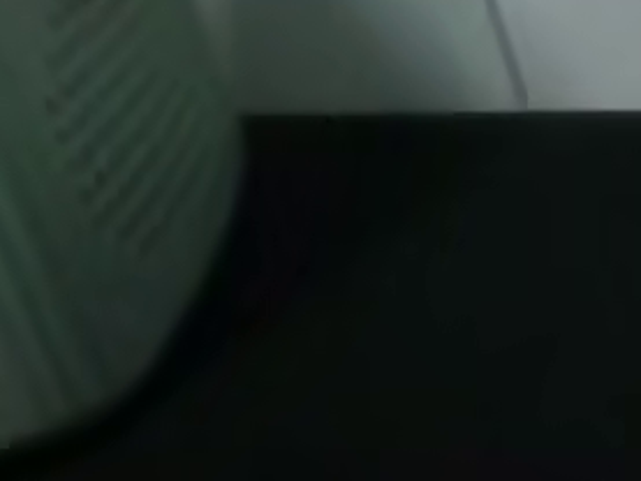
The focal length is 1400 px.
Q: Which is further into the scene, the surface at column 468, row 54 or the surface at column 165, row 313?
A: surface at column 468, row 54
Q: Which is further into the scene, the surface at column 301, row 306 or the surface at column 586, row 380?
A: surface at column 301, row 306
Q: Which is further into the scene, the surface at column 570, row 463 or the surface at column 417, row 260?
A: surface at column 417, row 260
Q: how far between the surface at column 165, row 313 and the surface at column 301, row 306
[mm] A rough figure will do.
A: 47
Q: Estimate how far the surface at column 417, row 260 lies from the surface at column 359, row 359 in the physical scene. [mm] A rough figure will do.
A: 60
